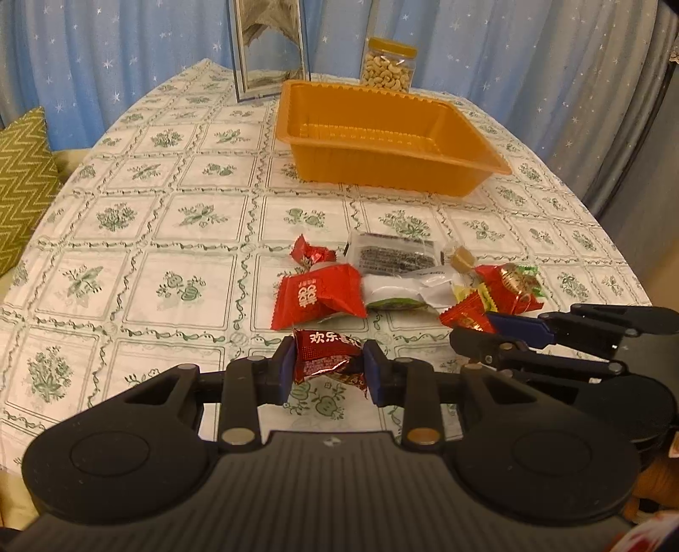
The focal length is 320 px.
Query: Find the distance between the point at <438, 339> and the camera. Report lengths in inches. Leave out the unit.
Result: 8.9
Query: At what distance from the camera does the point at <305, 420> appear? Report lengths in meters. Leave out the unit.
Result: 0.174
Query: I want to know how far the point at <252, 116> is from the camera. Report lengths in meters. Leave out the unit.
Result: 0.443
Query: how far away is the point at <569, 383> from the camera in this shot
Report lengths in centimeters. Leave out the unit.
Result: 9.8
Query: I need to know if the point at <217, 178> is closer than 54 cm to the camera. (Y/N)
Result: Y.
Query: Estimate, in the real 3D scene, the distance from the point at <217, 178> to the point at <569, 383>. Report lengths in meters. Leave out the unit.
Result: 0.355
